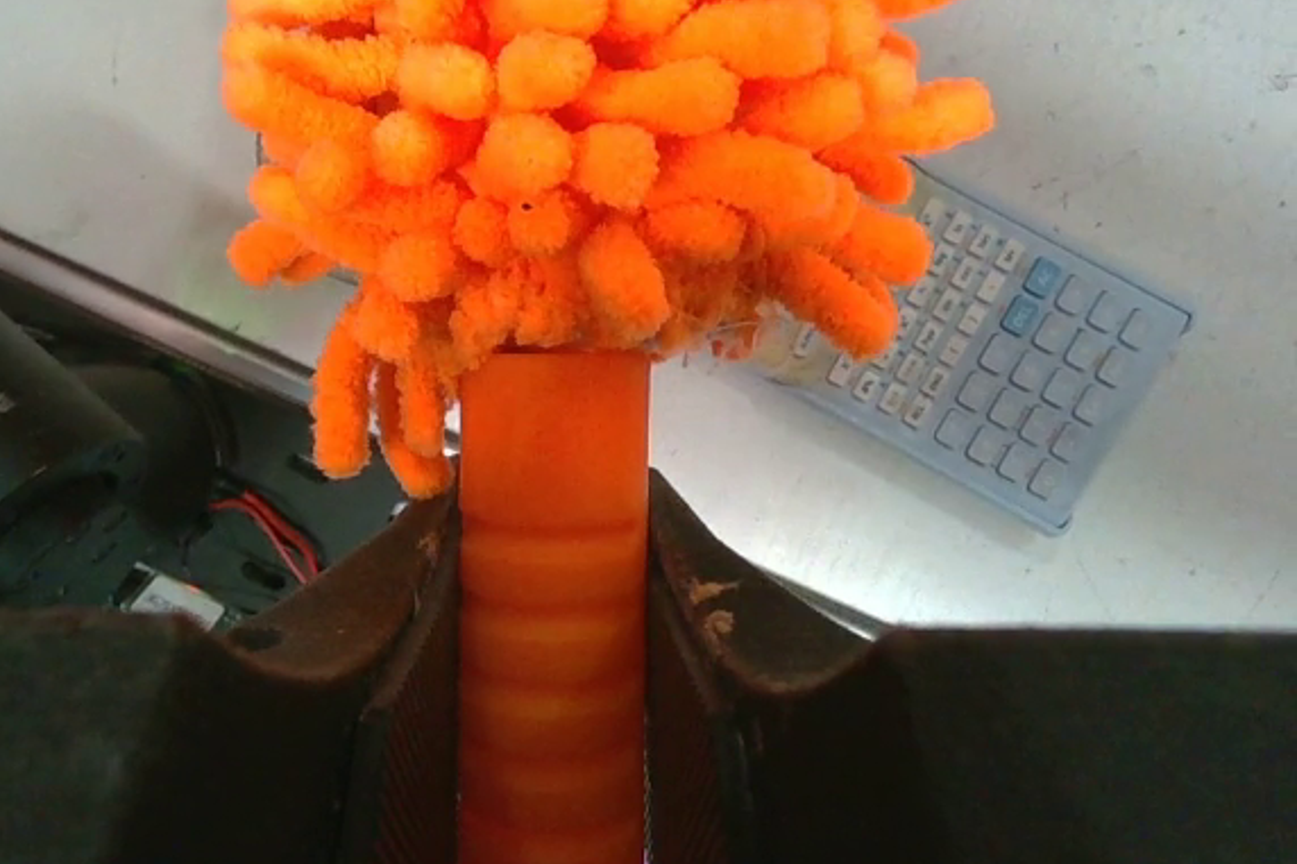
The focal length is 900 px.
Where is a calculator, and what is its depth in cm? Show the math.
Position in the image: (1016, 368)
Edge pixels: (907, 455), (1032, 229)
Size in the image = √((1032 - 907)² + (455 - 229)²) = 258 px
True size ≈ 7.7 cm
Distance = focal length · true size / size in the image = 900 · 7.7 / 258 = 26.9 cm
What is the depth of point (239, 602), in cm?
30.3
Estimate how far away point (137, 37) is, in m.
0.306
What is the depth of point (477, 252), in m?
0.101
